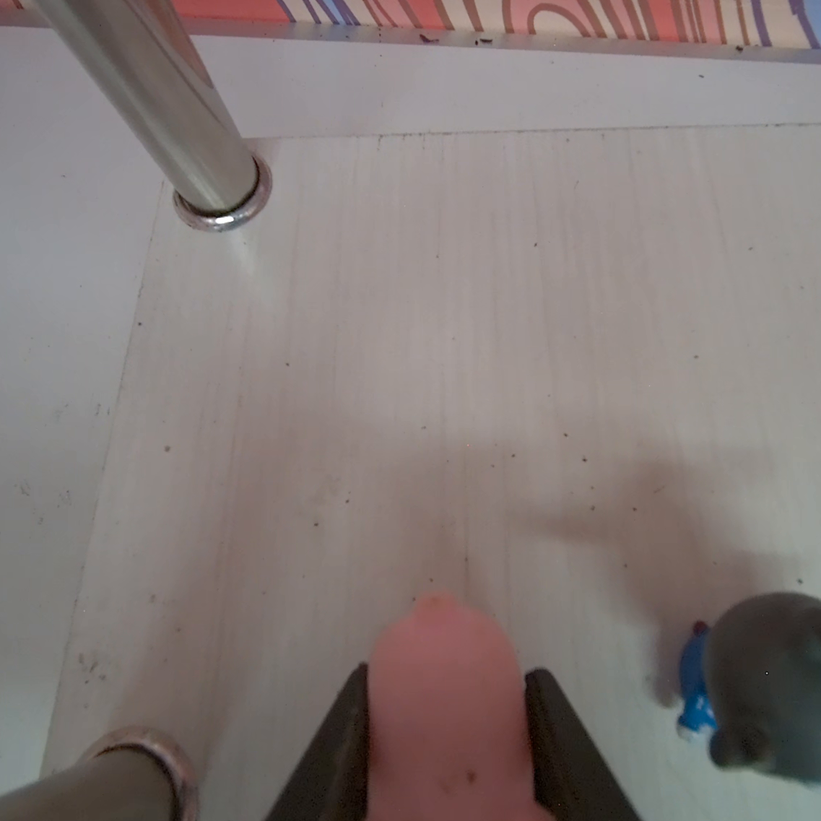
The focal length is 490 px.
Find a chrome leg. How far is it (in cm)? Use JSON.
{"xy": [172, 113], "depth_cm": 12.1}
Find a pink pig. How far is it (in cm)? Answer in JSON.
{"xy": [443, 749], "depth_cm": 8.1}
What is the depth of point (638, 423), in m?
0.13
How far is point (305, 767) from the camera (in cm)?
7.0
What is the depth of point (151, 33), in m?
0.11
